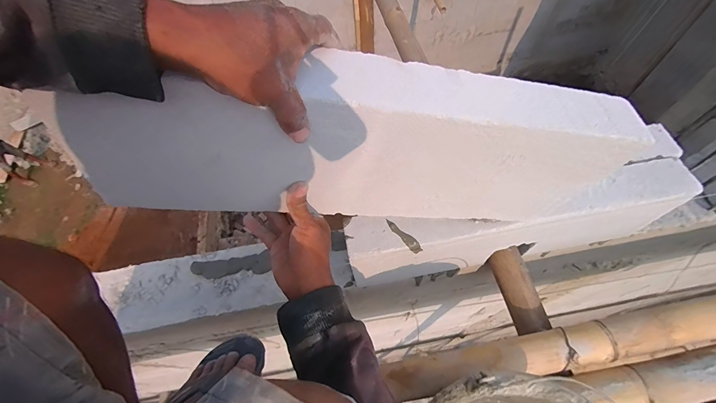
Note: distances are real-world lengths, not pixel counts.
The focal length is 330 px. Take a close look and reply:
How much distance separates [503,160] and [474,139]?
6.3 centimetres

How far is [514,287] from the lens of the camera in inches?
24.97

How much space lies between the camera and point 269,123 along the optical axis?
287 millimetres

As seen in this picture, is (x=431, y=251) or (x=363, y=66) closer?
(x=363, y=66)

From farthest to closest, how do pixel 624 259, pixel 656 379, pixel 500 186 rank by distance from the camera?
pixel 624 259 → pixel 656 379 → pixel 500 186

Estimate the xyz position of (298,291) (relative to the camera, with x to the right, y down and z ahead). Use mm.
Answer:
(-65, 99, 360)

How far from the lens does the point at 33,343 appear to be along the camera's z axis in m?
0.20

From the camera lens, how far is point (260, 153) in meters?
0.32

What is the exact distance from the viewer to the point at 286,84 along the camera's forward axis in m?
0.24

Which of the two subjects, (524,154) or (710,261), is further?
(710,261)

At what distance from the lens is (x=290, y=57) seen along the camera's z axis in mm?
243

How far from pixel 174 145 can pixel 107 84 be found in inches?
3.63

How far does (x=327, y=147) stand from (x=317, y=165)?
0.099 feet

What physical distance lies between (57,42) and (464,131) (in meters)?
0.30

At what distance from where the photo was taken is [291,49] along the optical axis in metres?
0.24

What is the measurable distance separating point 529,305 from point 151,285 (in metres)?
0.80

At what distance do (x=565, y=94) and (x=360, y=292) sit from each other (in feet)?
1.77

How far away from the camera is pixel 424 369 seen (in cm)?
53.4

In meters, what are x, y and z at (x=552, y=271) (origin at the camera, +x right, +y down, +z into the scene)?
(0.528, 0.191, 0.889)

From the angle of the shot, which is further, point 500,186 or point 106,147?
point 500,186

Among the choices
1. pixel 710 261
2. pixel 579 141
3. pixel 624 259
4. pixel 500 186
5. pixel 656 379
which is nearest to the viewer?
pixel 579 141

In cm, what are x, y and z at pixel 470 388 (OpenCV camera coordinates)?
(12.3, 20.3, 35.6)

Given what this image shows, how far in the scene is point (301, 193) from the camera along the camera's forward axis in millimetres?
368
